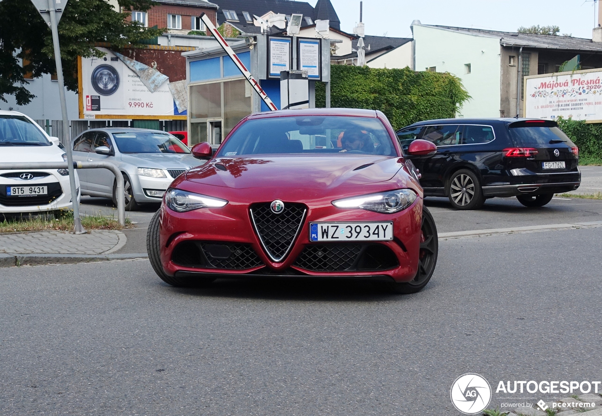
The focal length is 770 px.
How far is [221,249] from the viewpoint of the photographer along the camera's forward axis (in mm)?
5508

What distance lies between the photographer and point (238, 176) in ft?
18.9

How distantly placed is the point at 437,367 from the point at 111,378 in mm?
1649

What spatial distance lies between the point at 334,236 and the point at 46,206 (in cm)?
620

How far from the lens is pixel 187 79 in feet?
84.5

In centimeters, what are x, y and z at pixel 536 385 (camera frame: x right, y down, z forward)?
(112, 85, 369)

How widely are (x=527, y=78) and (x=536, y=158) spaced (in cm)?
2827

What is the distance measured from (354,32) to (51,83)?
36470 millimetres

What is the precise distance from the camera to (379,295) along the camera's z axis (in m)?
5.96

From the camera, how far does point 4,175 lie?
10.0 metres

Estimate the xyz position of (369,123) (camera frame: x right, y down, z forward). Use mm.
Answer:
(624, -775, 7090)

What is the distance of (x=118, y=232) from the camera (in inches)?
384

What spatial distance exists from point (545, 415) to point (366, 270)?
2.34 metres

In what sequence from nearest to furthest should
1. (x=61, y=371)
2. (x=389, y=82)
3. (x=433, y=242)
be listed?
(x=61, y=371) → (x=433, y=242) → (x=389, y=82)

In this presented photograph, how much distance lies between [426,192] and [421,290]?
831cm

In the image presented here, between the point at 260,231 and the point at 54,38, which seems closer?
the point at 260,231

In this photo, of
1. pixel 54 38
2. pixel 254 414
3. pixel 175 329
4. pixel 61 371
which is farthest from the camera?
pixel 54 38

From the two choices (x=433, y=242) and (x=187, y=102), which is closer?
(x=433, y=242)

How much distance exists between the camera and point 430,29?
5159 cm

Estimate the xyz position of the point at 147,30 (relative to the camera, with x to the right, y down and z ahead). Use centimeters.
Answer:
(-614, -710, 3086)

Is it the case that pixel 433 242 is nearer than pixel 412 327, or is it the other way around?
pixel 412 327

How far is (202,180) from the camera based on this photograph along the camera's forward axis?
228 inches

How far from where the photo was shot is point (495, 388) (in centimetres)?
364
